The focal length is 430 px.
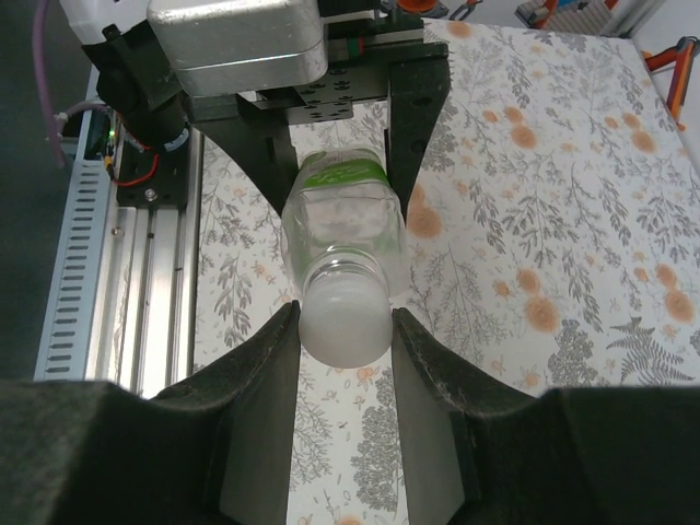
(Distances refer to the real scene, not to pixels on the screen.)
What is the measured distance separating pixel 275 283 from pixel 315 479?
191 millimetres

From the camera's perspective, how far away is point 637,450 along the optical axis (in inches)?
1.24

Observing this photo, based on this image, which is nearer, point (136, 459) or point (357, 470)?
point (136, 459)

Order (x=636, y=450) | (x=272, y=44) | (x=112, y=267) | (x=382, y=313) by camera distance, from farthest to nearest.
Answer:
(x=112, y=267) → (x=382, y=313) → (x=272, y=44) → (x=636, y=450)

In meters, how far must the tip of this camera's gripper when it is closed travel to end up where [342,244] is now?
0.038

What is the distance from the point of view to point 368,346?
144 millimetres

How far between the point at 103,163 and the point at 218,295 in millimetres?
204

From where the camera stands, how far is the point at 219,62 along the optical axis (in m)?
0.112

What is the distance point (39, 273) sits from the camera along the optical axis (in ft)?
1.355

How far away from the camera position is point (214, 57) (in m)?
0.110

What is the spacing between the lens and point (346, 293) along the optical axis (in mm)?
139

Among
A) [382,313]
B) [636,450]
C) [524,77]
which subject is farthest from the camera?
[524,77]

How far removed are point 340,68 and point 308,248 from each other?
71 millimetres

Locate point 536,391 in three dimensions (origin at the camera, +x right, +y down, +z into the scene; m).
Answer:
(0.196, 0.138, 0.454)

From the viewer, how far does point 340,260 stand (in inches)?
6.23

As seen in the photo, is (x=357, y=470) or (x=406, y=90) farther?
(x=357, y=470)

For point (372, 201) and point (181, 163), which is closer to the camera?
point (372, 201)

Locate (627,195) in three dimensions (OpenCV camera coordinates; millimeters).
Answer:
(384, -91, 595)

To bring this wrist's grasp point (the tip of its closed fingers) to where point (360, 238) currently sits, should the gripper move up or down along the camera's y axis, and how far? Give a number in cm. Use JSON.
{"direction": "up", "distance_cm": 2.8}

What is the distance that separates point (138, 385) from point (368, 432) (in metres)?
0.216

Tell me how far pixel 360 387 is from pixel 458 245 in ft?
0.675

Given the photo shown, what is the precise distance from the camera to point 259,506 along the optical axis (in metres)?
0.081

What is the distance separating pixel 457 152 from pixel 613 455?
57.4cm

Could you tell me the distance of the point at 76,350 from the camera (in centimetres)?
39.1

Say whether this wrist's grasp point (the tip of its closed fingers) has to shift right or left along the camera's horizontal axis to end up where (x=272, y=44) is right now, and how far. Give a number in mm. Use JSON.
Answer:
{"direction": "left", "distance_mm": 18}

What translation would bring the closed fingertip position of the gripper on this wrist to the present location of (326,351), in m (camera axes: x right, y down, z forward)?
(-0.007, 0.011, -0.005)

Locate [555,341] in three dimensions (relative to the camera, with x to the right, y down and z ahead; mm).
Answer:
(228, 91, 482)
